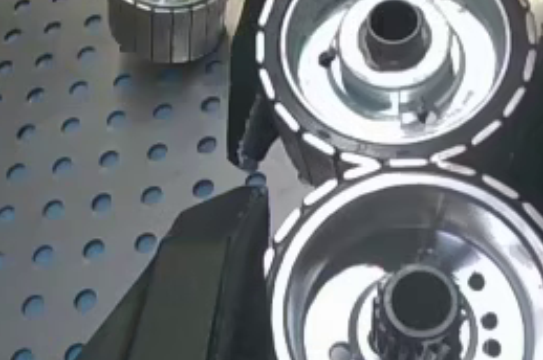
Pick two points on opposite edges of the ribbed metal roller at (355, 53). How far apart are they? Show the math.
True size ≈ 4.0 cm
Edges: (259, 61), (535, 39)
Size in the image = sqrt((535 - 259)^2 + (61 - 39)^2) = 277 px
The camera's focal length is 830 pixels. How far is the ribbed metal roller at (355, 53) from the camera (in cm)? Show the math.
Distance from the camera = focal length * true size / size in the image = 830 * 4.0 / 277 = 12.0 cm
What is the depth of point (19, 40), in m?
0.278
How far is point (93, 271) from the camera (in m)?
0.216
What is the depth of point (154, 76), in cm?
25.4
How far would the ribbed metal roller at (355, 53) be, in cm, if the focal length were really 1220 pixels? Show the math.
Distance from the camera = focal length * true size / size in the image = 1220 * 4.0 / 277 = 17.6 cm
